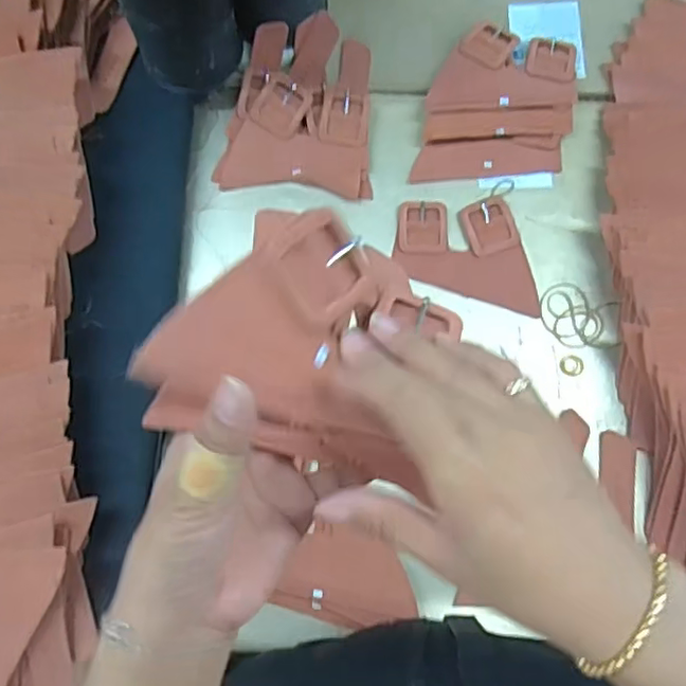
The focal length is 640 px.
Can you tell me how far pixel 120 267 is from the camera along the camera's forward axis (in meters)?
0.591

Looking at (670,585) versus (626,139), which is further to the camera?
(626,139)

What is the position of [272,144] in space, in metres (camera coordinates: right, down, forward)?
(-0.068, -0.193, 0.621)

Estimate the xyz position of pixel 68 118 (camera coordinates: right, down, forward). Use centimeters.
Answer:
(-23.2, -19.0, 54.0)

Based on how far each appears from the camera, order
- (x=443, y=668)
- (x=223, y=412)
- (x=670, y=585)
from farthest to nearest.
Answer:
(x=443, y=668), (x=670, y=585), (x=223, y=412)

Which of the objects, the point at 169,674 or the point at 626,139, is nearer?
the point at 169,674

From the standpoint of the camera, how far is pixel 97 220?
58.9cm

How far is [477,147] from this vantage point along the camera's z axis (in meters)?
0.619

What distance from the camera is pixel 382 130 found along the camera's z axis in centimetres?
63.9

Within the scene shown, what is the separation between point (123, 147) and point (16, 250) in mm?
147

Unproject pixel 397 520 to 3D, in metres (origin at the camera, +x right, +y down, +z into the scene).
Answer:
(0.022, 0.072, 0.263)

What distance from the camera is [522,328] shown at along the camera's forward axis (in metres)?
0.595

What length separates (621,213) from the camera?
569mm

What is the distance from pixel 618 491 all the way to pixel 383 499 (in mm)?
381

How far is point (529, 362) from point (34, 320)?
1.403 ft

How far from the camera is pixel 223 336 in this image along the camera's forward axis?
263 mm

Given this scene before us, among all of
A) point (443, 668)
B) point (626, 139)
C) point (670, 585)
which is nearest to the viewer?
point (670, 585)

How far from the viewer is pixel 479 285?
0.604 meters

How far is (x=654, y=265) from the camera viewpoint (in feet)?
1.796

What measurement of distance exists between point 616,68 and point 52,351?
1.909 feet

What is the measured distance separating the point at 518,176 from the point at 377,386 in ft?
1.453

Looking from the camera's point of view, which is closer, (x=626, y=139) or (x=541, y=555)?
(x=541, y=555)

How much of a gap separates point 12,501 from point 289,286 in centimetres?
35.0
